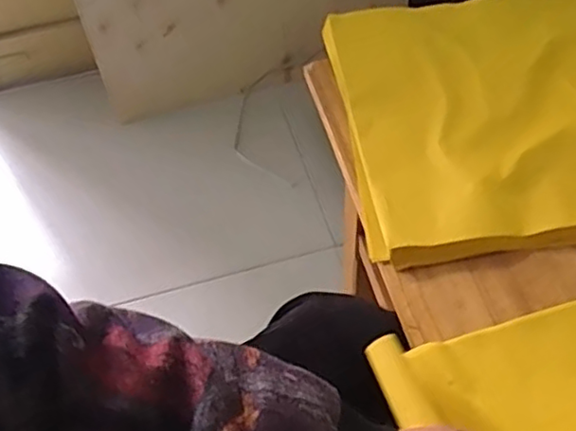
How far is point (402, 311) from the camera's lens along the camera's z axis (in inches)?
19.31

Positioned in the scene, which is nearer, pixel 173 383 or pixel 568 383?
pixel 173 383

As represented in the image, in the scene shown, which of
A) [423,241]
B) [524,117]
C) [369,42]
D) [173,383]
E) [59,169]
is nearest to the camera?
[173,383]

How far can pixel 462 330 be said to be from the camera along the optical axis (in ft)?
1.573

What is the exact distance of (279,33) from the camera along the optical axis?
4.063ft

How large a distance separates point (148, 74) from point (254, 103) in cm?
20.4

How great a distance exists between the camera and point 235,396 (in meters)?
0.328

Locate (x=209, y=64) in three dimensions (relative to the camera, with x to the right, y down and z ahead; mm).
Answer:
(-148, -287, 1239)

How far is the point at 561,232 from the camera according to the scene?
517 millimetres

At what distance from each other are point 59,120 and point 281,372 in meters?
1.030

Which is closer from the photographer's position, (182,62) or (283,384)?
(283,384)

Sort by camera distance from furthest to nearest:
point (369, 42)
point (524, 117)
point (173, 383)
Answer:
1. point (369, 42)
2. point (524, 117)
3. point (173, 383)

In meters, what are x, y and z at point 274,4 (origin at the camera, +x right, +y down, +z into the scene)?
(-0.025, -0.389, 1.196)

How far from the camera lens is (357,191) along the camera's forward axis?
0.570 meters

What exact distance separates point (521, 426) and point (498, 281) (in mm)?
119

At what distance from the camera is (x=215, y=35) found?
47.25 inches

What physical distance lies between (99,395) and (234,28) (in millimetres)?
1000

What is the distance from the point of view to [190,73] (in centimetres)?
124.2

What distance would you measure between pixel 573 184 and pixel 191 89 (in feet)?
2.875

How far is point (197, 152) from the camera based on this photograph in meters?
1.183

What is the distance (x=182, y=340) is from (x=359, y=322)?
0.613 feet

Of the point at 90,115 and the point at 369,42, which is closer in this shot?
the point at 369,42

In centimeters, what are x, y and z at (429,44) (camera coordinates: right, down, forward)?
(14.8, -17.7, 66.9)
